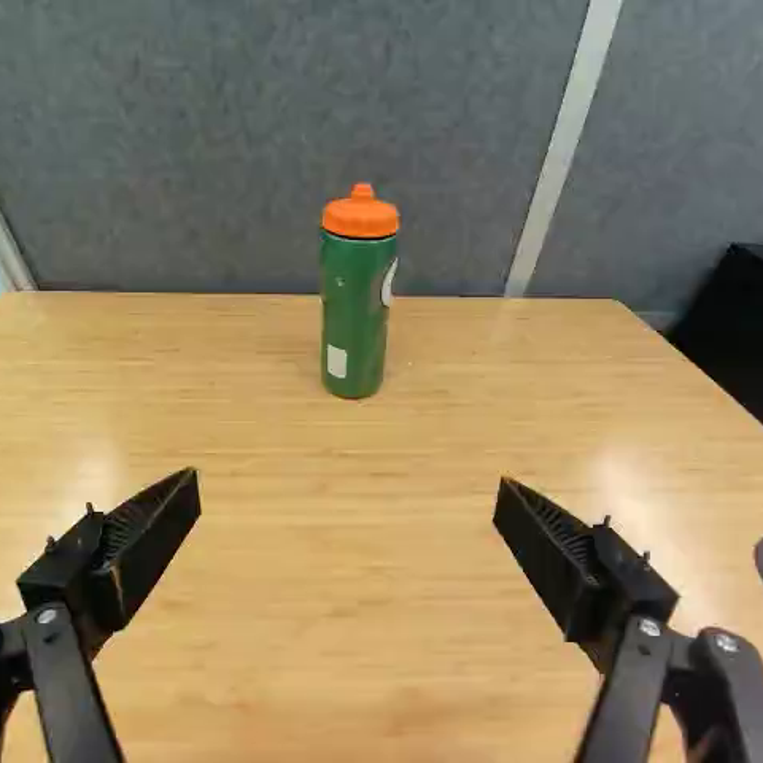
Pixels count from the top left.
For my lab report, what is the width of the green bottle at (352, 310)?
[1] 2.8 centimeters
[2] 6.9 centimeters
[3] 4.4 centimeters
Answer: [2]
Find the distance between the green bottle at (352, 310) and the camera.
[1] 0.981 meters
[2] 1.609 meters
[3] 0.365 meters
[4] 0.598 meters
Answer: [3]
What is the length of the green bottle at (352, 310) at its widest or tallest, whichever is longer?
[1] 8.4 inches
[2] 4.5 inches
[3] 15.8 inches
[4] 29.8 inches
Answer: [1]
